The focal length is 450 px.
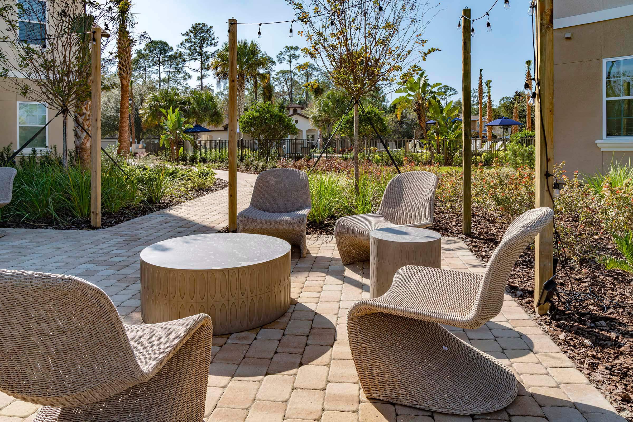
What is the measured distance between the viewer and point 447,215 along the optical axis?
24.9 ft

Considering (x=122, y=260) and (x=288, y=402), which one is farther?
(x=122, y=260)

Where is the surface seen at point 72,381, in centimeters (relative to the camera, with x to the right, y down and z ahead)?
(-79, 55, 147)

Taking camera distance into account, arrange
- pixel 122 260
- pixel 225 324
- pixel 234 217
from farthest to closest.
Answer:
1. pixel 234 217
2. pixel 122 260
3. pixel 225 324

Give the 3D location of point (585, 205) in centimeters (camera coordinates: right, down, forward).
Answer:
(314, -7, 529)

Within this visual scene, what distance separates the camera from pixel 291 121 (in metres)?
20.9

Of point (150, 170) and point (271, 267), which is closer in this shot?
point (271, 267)

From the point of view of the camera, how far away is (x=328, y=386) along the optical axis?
8.26ft

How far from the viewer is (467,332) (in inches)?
129

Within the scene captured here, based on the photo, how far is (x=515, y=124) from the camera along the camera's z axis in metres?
29.3

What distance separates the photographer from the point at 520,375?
104 inches

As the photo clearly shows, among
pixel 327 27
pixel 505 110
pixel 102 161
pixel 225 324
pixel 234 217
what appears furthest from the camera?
pixel 505 110

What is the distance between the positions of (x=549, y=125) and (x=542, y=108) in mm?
145

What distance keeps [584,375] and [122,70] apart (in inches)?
765

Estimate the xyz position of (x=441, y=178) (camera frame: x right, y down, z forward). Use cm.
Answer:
(237, -61, 859)

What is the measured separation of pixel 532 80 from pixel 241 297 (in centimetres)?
288

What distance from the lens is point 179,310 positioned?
10.3ft

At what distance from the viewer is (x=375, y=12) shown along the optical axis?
7.34m

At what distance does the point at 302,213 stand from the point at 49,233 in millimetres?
3913

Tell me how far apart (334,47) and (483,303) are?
628 cm

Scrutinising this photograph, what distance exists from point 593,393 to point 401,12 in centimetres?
656

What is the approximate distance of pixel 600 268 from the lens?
177 inches

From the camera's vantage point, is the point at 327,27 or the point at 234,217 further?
the point at 327,27
